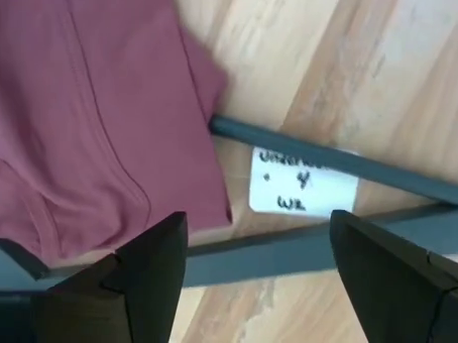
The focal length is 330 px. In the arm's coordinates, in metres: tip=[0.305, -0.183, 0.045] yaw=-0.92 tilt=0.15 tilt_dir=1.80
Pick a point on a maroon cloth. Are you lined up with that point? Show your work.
Maroon cloth: pixel (77, 84)
Where the gripper would land: (263, 170)
Gap right in the picture ~ -0.099 m
Gap up in the picture ~ 0.043 m
Picture right, in the arm's axes = (cos(yaw), sin(yaw)) = (cos(-0.92), sin(-0.92)) = (0.606, -0.796)
Picture up, in the arm's axes = (-sin(yaw), cos(yaw)) = (0.796, 0.606)
Move = gap right * picture right + gap up * picture up = -0.099 * (0.606, -0.796) + 0.043 * (0.796, 0.606) = (-0.026, 0.105) m
New position = tip + move = (0.305, -0.183) + (-0.026, 0.105) = (0.279, -0.078) m
Distance to move = sqrt((-0.026)**2 + 0.105**2) = 0.108 m
Lined up (within 0.02 m)? 0.108 >= 0.02, so no
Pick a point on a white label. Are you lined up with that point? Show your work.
White label: pixel (299, 188)
Where the gripper would land: (263, 170)
Gap right in the picture ~ 0.018 m
Gap up in the picture ~ -0.008 m
Picture right, in the arm's axes = (cos(yaw), sin(yaw)) = (cos(-0.92), sin(-0.92)) = (0.606, -0.796)
Picture up, in the arm's axes = (-sin(yaw), cos(yaw)) = (0.796, 0.606)
Move = gap right * picture right + gap up * picture up = 0.018 * (0.606, -0.796) + (-0.008) * (0.796, 0.606) = (0.005, -0.019) m
New position = tip + move = (0.305, -0.183) + (0.005, -0.019) = (0.310, -0.202) m
Distance to move = sqrt(0.005**2 + (-0.019)**2) = 0.01965 m
Lined up (within 0.02 m)? 0.01965 < 0.02, so yes
